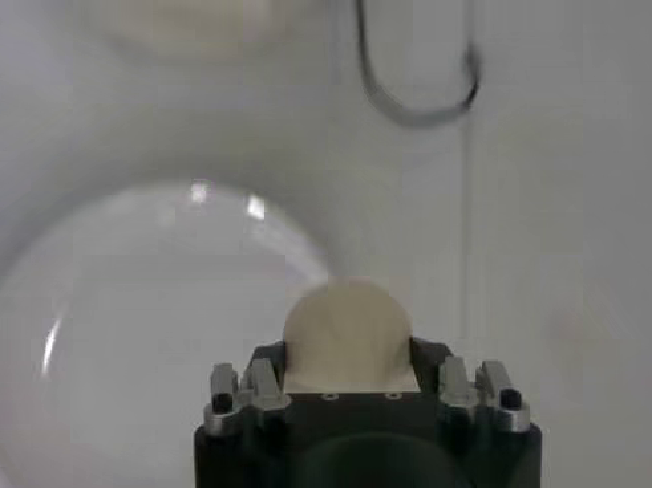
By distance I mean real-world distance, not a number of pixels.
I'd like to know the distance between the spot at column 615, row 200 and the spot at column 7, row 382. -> 29.0 inches
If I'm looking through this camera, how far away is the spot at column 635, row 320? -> 24.8 inches
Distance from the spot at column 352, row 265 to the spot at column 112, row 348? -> 9.6 inches
